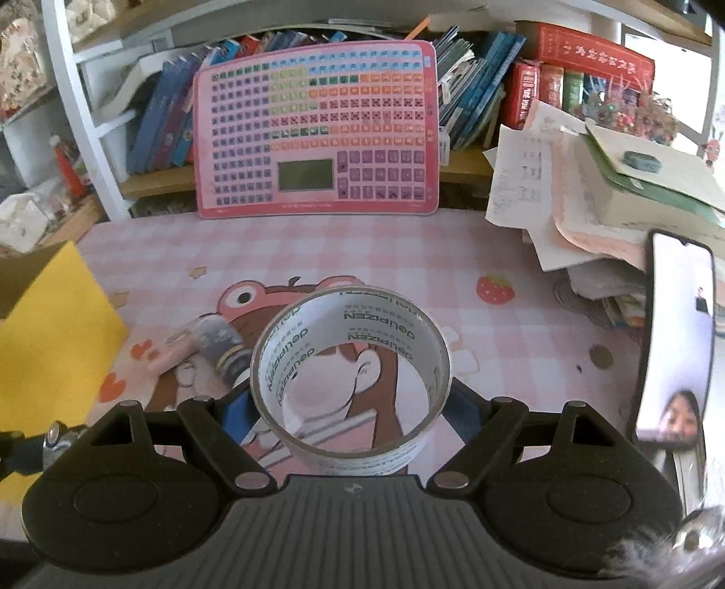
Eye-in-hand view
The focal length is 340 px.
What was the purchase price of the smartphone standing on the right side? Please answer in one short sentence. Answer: The price of the smartphone cannot be determined from the photo.
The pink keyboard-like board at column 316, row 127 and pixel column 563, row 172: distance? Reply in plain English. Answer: Somewhere around 27.6 centimetres.
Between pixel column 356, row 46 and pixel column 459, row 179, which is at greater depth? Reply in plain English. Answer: Pixel column 459, row 179, by depth.
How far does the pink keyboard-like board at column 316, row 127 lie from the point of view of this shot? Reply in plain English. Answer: 36.0 centimetres, roughly.
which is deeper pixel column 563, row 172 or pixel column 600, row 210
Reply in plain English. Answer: The more distant is pixel column 563, row 172.
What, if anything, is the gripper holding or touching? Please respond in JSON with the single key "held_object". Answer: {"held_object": "a whitish ring-shaped roll with printed lettering on its inner surface"}
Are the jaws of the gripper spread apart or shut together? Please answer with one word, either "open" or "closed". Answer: Open
